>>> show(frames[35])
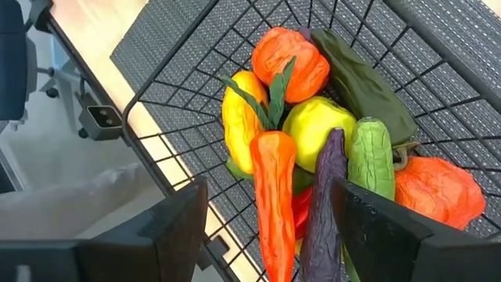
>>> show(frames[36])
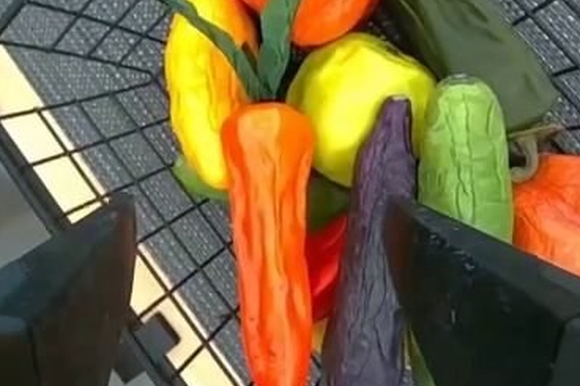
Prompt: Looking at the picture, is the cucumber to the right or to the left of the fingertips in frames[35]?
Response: right

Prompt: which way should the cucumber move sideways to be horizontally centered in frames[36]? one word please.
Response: left

